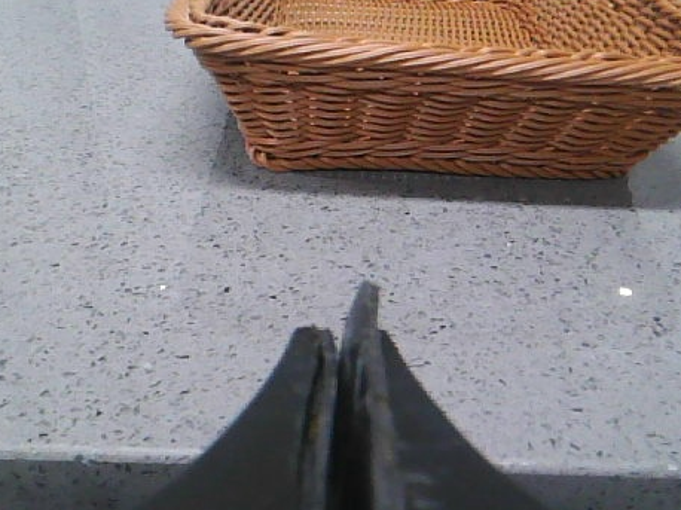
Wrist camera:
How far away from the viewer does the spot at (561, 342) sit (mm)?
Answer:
231 mm
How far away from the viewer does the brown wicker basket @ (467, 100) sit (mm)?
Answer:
277 mm
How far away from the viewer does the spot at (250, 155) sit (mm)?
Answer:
320 mm
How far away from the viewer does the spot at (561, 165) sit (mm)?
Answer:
317 mm
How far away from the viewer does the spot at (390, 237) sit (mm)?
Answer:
278 mm
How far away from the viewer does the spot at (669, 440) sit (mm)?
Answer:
200 mm
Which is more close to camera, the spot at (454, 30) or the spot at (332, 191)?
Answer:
the spot at (332, 191)
